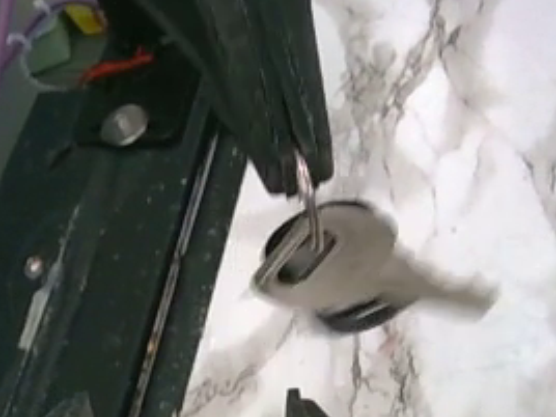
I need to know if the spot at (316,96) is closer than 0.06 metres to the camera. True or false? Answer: false
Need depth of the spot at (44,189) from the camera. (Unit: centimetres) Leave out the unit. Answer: 47.5
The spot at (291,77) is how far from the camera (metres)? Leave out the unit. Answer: 0.124
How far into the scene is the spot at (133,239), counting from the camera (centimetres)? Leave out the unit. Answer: 43.6
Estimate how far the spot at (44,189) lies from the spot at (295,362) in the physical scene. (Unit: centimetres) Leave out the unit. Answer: 19.8
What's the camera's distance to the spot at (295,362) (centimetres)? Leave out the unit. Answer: 36.8
